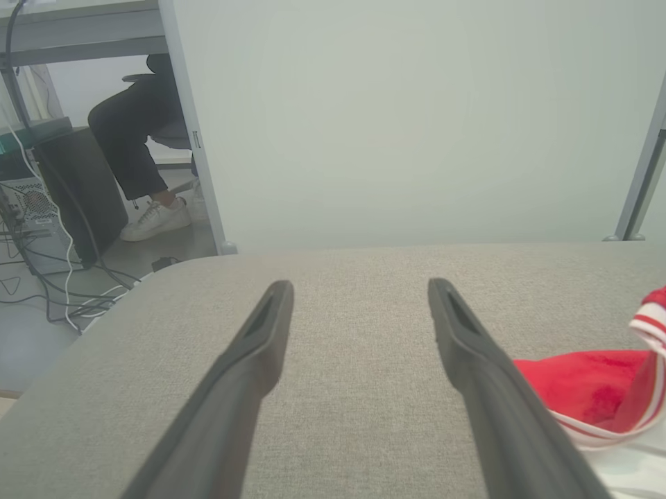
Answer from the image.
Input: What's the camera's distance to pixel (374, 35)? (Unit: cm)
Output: ~64.7 cm
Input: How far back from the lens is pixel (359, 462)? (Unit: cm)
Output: ~21.5 cm
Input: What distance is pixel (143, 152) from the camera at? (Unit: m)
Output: ~1.537 m
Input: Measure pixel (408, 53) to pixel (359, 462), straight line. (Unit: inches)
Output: ~27.1 in
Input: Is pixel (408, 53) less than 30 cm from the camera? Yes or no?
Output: no
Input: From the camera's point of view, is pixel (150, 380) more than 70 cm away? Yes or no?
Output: no
